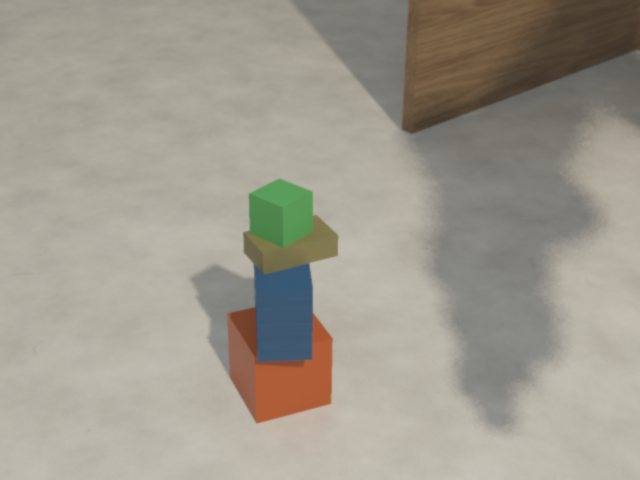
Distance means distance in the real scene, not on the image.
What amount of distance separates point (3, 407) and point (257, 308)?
18.1 centimetres

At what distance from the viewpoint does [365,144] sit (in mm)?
971

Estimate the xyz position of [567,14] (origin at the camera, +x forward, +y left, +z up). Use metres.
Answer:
(1.087, -0.264, 0.240)

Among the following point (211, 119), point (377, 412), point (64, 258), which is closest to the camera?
point (377, 412)

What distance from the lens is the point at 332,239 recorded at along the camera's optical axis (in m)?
0.587

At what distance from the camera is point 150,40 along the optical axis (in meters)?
1.231

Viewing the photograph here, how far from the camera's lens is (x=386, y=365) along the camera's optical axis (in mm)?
666

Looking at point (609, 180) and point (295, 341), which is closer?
point (295, 341)

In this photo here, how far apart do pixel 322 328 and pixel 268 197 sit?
94mm

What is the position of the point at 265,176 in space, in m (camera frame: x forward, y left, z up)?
(0.909, 0.049, 0.057)

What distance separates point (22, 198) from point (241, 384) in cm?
33.8

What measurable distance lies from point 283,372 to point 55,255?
0.870 ft

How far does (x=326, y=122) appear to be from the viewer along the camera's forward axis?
101.7 cm

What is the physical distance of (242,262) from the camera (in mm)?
778

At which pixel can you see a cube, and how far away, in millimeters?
[281,212], 563 millimeters

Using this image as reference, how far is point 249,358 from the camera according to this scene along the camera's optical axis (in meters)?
0.600

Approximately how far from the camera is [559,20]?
1.081 metres

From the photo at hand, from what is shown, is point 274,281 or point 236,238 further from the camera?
point 236,238
